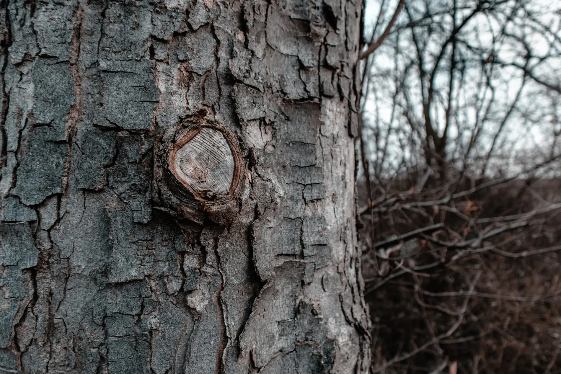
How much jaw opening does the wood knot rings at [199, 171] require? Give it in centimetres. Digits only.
8.8
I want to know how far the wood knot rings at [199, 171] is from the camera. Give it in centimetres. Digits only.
40.9
